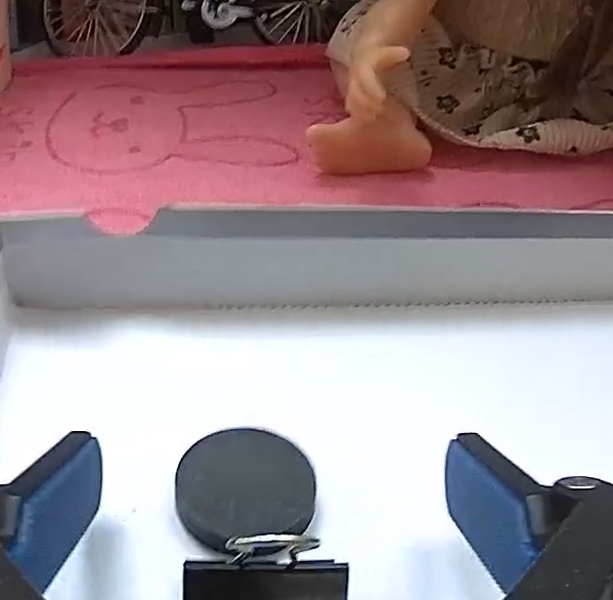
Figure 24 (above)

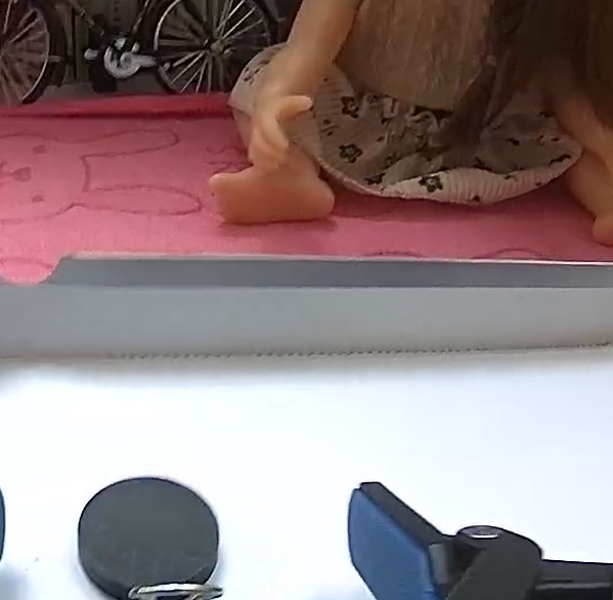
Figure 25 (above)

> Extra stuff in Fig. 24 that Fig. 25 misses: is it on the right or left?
left
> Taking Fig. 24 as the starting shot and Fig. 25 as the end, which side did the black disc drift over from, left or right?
right
